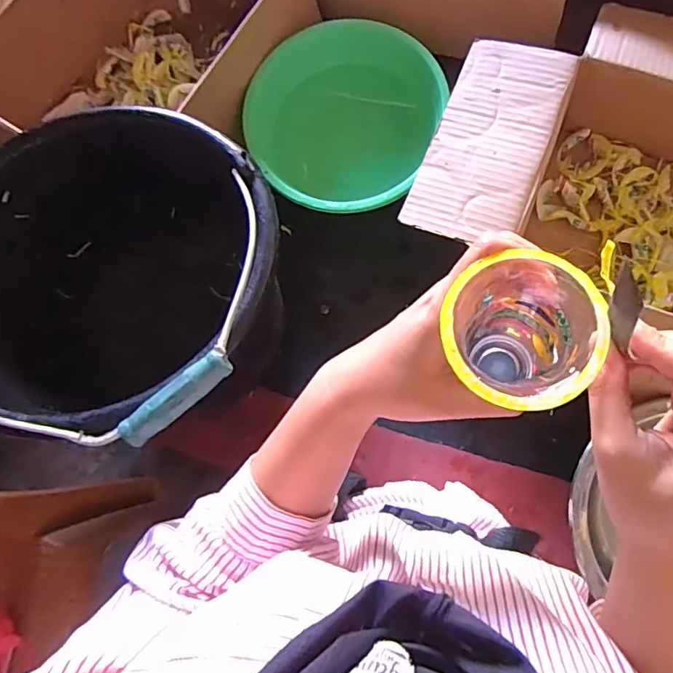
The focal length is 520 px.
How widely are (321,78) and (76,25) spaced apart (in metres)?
0.335

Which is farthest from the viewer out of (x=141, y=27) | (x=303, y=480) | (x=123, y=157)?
(x=141, y=27)

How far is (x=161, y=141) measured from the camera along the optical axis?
1.961ft

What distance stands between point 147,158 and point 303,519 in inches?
17.58

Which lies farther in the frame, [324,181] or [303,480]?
[324,181]

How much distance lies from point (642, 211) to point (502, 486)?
35.0cm

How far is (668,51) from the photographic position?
49.0cm

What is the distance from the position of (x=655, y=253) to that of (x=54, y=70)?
766 millimetres

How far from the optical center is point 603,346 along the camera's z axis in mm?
213

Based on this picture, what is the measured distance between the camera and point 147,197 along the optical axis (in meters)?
0.611

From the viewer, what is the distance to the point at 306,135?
1.996ft

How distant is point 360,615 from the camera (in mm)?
216

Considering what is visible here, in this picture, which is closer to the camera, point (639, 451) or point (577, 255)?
point (639, 451)

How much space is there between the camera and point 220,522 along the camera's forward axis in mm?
324

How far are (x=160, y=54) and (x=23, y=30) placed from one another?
0.142m

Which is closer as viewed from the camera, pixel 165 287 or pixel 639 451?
pixel 639 451

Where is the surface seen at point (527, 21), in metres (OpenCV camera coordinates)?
(0.254, -0.419, 0.642)

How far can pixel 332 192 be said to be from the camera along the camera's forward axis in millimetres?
626

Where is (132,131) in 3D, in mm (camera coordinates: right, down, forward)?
(-204, -213, 567)

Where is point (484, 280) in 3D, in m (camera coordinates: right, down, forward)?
(0.070, -0.027, 0.236)

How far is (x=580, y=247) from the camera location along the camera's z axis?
57.4cm

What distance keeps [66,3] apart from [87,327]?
40.1cm

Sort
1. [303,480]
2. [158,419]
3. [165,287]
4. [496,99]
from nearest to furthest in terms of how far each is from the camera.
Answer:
[303,480]
[158,419]
[496,99]
[165,287]
